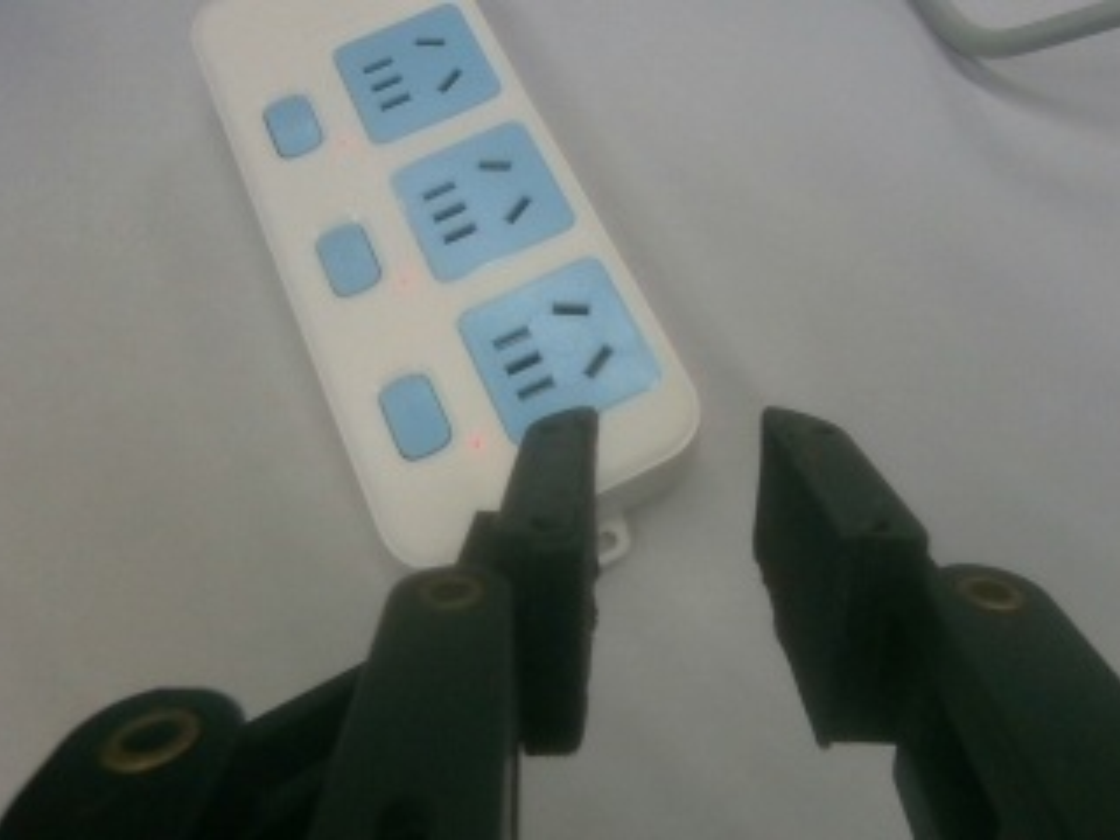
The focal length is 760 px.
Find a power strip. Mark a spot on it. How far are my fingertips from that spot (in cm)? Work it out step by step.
Where the fingertips would meet: at (671, 464), depth: about 11.2 cm
Power strip: at (470, 306), depth: about 16.5 cm
Ahead = object depth - fingertip depth = 16.5 - 11.2 = 5.3 cm
Right of the fingertips: about -3.9 cm
Down from the fingertips: about -3.1 cm
Total distance = sqrt(ahead^2 + right^2 + down^2) = sqrt(5.3^2 + (-3.9)^2 + (-3.1)^2) = 7.3 cm
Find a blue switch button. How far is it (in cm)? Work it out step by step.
Position in the image: (407, 397)
Edge pixels: (388, 426), (440, 406)
Apparent size = sqrt((440 - 388)^2 + (426 - 406)^2) = 56 px
Actual size: about 1.2 cm
Distance from the camera = focal length * actual size / apparent size = 760 * 1.2 / 56 = 16.3 cm
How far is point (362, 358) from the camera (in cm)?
16.3
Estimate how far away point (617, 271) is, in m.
0.166
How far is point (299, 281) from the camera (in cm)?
17.0
